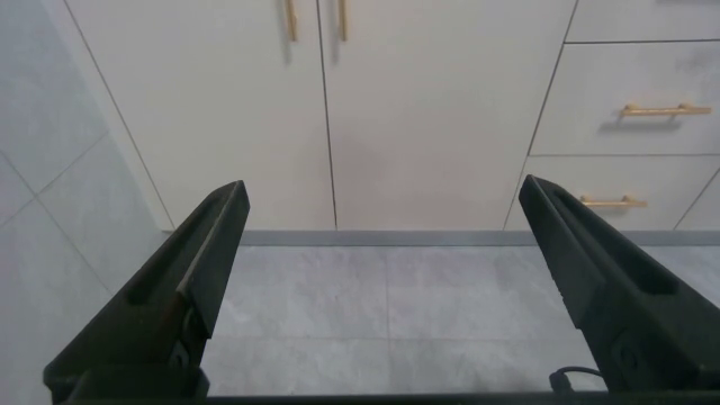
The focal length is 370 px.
Could you estimate how far the cupboard doors seen at (438,113) is from the camera in centimeters?
70.0
What's the range from the camera to the spot at pixel (26,23) in centimeters?
53.9
Am I right that the spot at pixel (223,366) is closer to the camera than the spot at pixel (556,30), or not? Answer yes or no.
no
how far away is the cupboard doors seen at (438,113) from the spot at pixel (485,197)
I need it in centimeters.
25.4
